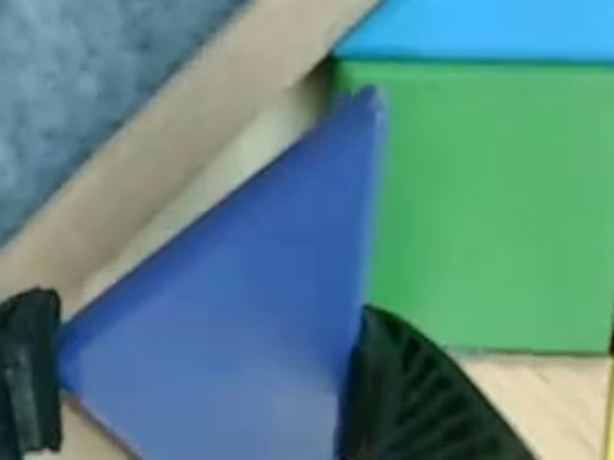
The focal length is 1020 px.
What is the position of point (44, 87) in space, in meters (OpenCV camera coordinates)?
(-0.032, -0.017, 0.121)

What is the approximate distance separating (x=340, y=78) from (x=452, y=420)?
0.039 meters

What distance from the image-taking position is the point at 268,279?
0.108 m

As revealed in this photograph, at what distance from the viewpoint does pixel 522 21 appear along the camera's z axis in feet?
0.381

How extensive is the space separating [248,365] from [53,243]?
0.028 m

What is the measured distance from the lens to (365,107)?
0.104 metres

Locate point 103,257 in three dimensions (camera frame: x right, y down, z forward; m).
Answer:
(-0.024, 0.003, 0.122)

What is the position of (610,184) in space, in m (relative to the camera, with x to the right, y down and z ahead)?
(0.035, -0.005, 0.123)

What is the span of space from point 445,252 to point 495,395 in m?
0.020

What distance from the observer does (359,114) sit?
104 mm

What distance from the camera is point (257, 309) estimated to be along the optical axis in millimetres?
109

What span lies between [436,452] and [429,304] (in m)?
0.029

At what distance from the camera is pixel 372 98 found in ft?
0.345

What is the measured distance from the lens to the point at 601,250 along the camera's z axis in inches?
4.93

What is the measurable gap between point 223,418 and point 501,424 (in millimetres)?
30

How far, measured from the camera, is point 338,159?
0.104 meters

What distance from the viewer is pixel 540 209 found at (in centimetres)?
12.3
